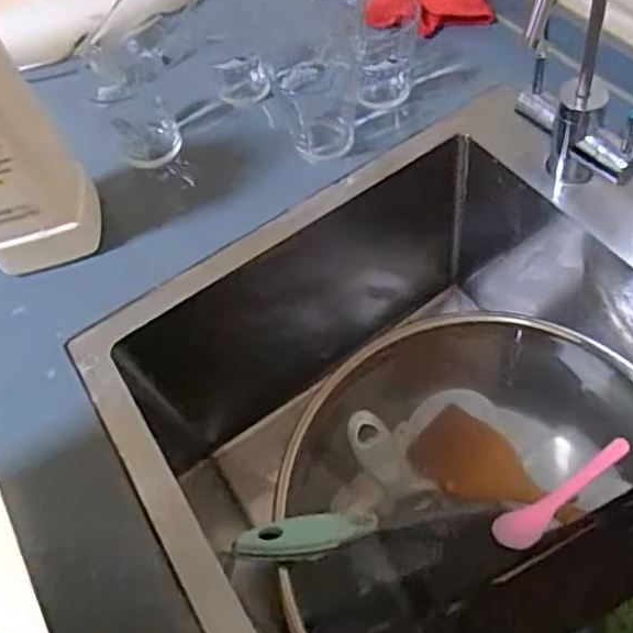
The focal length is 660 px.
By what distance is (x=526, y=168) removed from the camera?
0.547 meters

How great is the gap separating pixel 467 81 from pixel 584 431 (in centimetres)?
34.0

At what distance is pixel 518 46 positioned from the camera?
2.022 ft

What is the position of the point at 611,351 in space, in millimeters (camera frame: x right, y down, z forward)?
(252, 27, 559)

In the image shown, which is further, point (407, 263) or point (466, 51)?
point (407, 263)

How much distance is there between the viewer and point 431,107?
0.587m

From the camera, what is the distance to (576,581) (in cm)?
49.5

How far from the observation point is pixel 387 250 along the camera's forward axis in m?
0.786

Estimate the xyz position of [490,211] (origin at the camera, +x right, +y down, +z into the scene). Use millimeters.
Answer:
(186, -114, 681)

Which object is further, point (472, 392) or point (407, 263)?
point (407, 263)

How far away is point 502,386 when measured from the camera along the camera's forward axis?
24.48 inches

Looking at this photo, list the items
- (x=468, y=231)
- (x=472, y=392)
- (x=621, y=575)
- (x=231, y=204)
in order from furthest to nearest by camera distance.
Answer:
1. (x=468, y=231)
2. (x=472, y=392)
3. (x=231, y=204)
4. (x=621, y=575)

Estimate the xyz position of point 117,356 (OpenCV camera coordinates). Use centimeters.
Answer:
(-14.6, 2.6, 50.4)

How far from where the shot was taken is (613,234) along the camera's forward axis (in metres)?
0.506

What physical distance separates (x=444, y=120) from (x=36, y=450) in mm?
422

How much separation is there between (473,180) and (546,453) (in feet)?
0.884

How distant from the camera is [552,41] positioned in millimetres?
603

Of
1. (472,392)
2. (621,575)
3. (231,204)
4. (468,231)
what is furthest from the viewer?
(468,231)

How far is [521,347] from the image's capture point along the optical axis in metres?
0.598

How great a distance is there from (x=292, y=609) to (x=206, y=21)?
57.2cm

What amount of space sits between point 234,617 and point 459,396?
1.014 feet

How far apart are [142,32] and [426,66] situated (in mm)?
310

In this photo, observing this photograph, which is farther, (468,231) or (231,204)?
(468,231)
